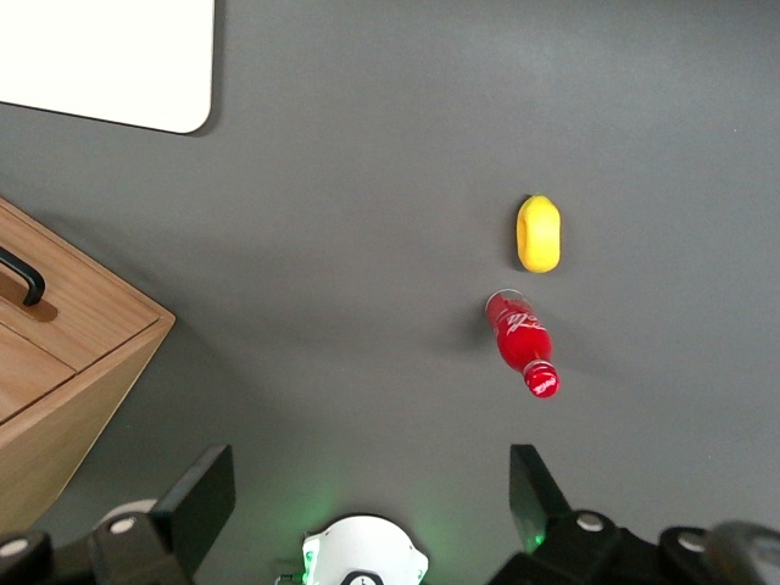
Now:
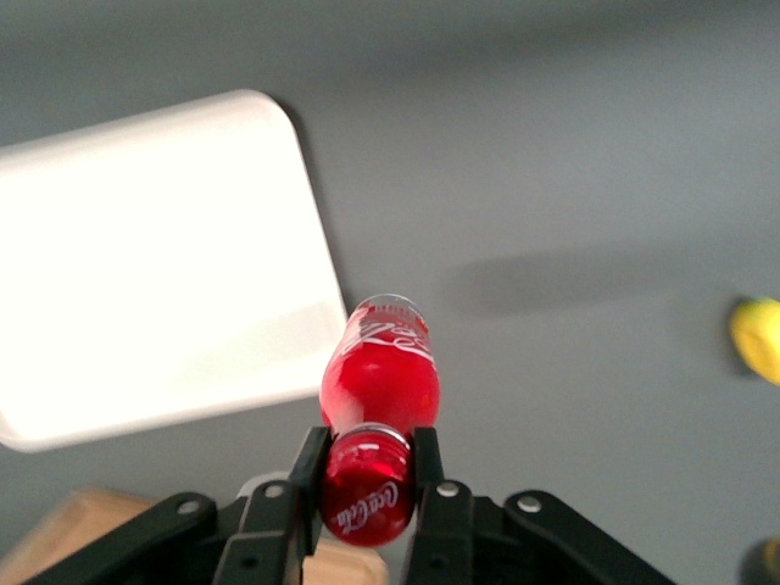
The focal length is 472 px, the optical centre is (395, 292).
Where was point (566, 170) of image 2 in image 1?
[421, 28]
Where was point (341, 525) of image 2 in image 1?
moved
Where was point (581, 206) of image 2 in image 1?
[424, 65]
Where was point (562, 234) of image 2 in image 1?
[403, 82]
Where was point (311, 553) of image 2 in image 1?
on the gripper
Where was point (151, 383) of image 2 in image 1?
[23, 68]
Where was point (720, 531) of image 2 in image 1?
[455, 406]
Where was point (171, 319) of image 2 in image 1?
[60, 16]
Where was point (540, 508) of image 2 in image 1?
on the gripper
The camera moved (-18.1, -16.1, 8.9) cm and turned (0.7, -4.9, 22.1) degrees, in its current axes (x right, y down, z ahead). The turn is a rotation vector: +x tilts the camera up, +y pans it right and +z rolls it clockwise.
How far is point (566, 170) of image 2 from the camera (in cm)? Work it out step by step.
In image 1: (421, 28)
Lens distortion: small
Corrected for the turn = (421, 28) rotated by (-0.7, 4.9, -22.1) degrees = (361, 37)
Parallax in x = 361 - 566 = -205 px
Pixels from centre = 361 - 395 = -34 px
Depth = (focal length * move right - pixels from centre * move ahead) / parallax = (472 * (-18.1) - (-34) * 8.9) / (-205) = (-8543.2 - (-302.6)) / (-205) = -8240.6 / (-205) = 40.2 cm
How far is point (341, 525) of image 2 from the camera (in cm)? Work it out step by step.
In image 1: it moved, so can't triangulate
Depth by eye ≈ 12.3 cm
